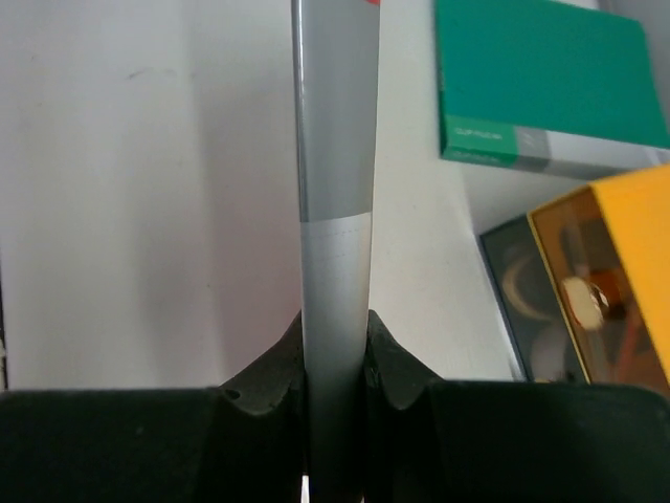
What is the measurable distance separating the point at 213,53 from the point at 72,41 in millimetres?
124

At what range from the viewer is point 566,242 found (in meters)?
0.318

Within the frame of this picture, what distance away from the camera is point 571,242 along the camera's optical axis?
31.5 cm

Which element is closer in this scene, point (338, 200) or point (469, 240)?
point (338, 200)

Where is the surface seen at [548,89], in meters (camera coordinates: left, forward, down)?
(-0.244, 0.478, -0.193)

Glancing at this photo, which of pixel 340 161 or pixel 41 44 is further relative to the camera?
pixel 41 44

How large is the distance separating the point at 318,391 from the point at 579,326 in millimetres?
301

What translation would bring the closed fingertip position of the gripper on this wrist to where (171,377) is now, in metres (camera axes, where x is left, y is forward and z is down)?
(0.137, 0.188, 0.078)

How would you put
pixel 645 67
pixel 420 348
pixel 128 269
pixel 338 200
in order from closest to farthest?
1. pixel 338 200
2. pixel 128 269
3. pixel 420 348
4. pixel 645 67

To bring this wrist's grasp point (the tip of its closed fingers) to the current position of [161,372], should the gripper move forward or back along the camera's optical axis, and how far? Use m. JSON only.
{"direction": "forward", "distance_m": 0.187}

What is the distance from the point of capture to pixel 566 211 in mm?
309

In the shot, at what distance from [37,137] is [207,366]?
246 mm

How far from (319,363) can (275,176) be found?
31.9 centimetres

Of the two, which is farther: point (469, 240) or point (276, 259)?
point (469, 240)

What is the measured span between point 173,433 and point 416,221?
396mm

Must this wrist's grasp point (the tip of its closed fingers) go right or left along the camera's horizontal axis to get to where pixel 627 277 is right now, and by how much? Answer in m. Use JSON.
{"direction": "right", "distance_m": 0.198}

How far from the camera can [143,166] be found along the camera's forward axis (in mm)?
366

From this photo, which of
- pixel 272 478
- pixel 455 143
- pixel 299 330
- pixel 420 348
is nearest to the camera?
pixel 272 478

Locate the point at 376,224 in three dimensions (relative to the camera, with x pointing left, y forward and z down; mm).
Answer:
(-36, 404, -29)

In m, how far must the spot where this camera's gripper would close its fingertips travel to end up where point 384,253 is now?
0.257

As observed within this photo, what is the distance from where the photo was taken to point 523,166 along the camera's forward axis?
0.453 m

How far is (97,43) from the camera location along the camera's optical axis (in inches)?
14.94

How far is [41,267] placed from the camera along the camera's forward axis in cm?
33.2

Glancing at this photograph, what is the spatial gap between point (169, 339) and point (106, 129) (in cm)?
19.6

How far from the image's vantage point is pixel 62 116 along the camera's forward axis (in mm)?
359

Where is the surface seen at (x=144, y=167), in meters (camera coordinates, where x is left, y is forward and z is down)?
(0.175, 0.366, -0.078)

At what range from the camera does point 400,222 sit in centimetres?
41.1
